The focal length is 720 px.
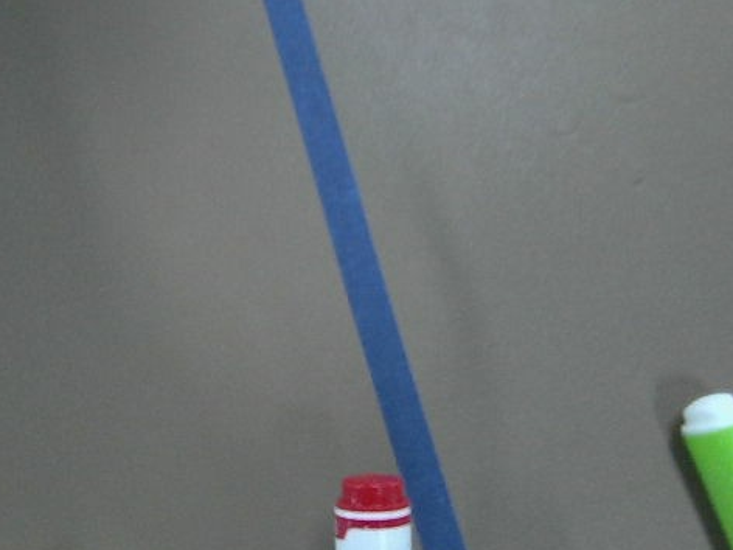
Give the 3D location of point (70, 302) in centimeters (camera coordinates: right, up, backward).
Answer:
(-8.2, -0.8, -19.5)

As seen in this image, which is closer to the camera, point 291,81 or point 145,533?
point 145,533

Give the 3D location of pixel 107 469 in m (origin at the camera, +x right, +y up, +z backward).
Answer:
(-0.069, -0.052, -0.188)

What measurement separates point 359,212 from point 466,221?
0.03 meters

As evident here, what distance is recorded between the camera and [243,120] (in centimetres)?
20.6

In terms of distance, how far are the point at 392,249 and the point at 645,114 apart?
82mm

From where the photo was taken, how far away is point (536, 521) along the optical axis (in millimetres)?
189

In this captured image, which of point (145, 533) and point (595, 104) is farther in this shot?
point (595, 104)

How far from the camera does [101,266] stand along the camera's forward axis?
19.7 centimetres

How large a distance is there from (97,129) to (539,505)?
6.28 inches

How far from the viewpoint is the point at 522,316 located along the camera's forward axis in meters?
0.20

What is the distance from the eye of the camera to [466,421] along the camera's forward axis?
193 mm

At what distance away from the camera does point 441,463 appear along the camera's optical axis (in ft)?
0.63

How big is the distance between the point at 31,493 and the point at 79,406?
0.03m

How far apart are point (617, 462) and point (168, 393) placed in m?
0.12

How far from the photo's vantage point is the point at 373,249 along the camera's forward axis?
20.0 cm

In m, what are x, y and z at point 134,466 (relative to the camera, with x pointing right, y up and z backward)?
(-0.062, -0.051, -0.189)

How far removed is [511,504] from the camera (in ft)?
0.62

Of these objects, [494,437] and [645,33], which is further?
[645,33]

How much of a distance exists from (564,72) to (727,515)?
0.12 meters

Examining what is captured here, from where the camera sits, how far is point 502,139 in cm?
20.7
